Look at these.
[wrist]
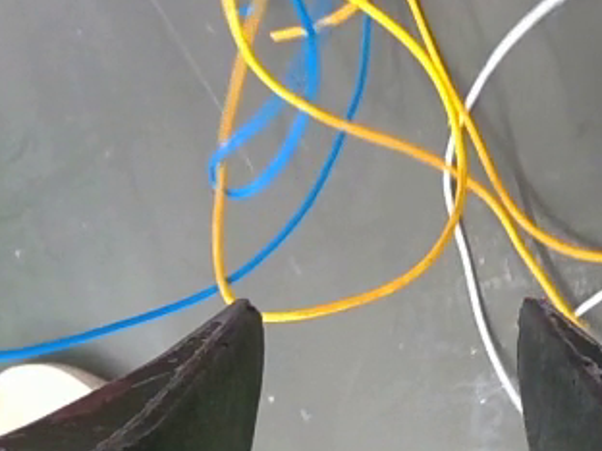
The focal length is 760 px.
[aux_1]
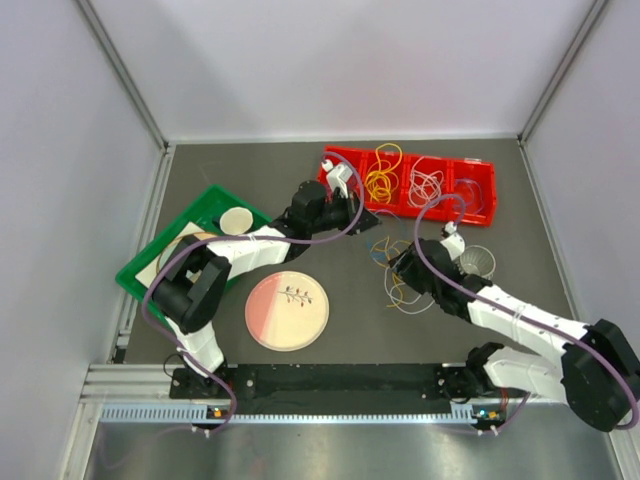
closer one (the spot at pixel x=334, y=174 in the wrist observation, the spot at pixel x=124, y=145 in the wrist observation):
the spot at pixel x=334, y=174 in the wrist observation
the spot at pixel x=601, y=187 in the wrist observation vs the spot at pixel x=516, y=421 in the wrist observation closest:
the spot at pixel x=601, y=187 in the wrist observation
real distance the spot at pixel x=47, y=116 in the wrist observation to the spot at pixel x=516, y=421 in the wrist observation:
23.7 centimeters
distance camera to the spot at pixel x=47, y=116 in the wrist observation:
34.0 centimeters
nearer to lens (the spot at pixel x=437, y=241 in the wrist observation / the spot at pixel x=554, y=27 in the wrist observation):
the spot at pixel x=554, y=27 in the wrist observation
